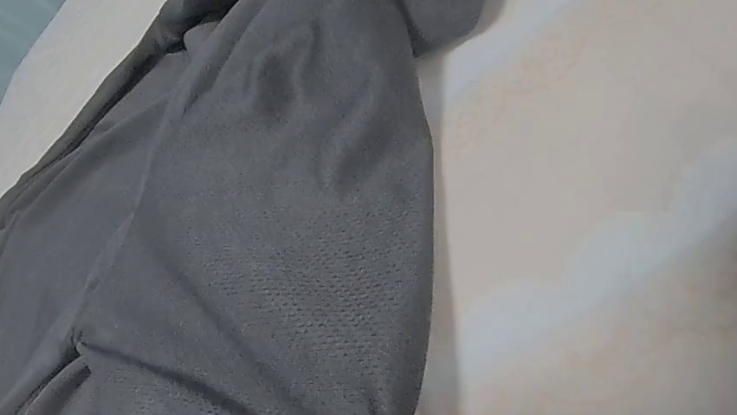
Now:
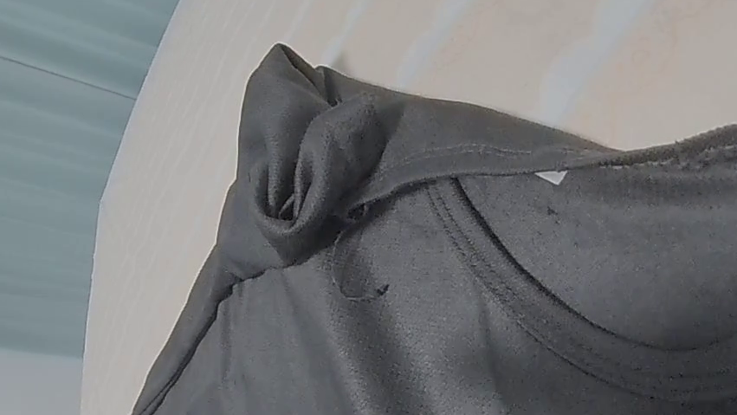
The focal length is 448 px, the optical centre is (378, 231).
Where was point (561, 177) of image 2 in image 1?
moved
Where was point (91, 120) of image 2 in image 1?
out of view
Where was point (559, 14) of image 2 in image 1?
out of view
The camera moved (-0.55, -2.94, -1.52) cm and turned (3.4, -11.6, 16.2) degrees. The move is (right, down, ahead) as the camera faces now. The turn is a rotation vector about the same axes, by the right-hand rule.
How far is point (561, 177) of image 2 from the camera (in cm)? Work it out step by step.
In image 1: it moved, so can't triangulate
Depth: about 12.6 cm
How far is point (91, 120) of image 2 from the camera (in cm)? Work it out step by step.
In image 1: out of view, so can't triangulate
Depth: about 144.8 cm
